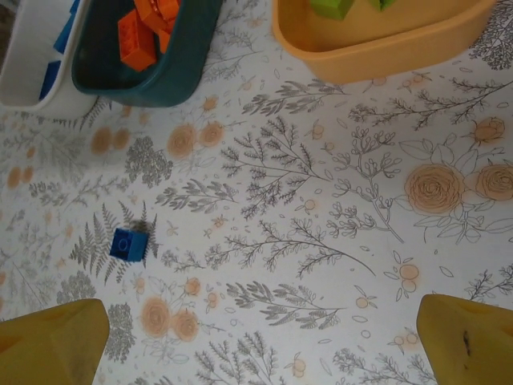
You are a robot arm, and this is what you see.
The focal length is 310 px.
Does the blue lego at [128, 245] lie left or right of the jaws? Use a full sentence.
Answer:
To reach the blue lego at [128, 245], the hand has to go left.
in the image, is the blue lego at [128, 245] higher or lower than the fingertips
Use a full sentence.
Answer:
In the image, the blue lego at [128, 245] appears higher than the fingertips.
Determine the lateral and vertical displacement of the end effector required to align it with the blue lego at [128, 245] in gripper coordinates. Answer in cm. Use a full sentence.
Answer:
The in-plane displacement from the gripper axis to the blue lego at [128, 245] amounts to 14.2 cm left and 12.5 cm down.
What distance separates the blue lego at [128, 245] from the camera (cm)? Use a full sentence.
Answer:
The z-distance from the camera to the blue lego at [128, 245] is 34.1 cm.
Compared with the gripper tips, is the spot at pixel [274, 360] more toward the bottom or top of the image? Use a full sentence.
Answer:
The spot at pixel [274, 360] is closer to the bottom edge than the gripper tips.
